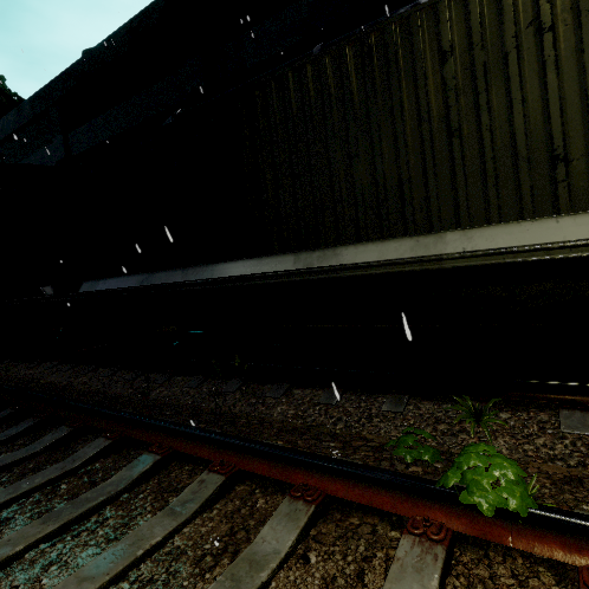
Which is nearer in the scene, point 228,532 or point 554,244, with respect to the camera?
point 228,532

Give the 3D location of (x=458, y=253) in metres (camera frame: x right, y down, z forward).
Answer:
(1.64, -0.42, 3.75)

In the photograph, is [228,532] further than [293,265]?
No

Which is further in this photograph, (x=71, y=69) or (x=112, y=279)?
(x=71, y=69)

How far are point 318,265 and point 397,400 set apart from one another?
1.78 meters

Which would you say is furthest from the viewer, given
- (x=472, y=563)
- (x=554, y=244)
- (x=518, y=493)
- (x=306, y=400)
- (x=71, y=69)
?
(x=71, y=69)

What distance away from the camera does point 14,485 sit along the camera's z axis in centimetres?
325

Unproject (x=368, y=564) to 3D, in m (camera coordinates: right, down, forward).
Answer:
(0.39, 1.42, 2.10)

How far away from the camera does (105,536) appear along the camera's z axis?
2577 millimetres

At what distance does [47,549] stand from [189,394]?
2987 mm

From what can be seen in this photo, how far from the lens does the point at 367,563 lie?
6.93 feet

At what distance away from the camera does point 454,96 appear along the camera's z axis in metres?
3.73

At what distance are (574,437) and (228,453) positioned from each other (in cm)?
279

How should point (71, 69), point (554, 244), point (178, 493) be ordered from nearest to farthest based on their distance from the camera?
point (178, 493) → point (554, 244) → point (71, 69)

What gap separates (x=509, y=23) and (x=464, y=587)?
14.4 ft

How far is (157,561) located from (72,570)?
1.62 feet

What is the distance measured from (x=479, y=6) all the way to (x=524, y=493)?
13.6 feet

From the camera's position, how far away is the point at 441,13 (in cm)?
368

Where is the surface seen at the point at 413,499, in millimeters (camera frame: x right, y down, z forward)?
(693, 1183, 2278)

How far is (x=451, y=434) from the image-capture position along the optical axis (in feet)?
11.4

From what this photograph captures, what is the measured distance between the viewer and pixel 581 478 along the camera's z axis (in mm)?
2706

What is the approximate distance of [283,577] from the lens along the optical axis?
207cm

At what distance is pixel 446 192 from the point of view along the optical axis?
3.93 metres
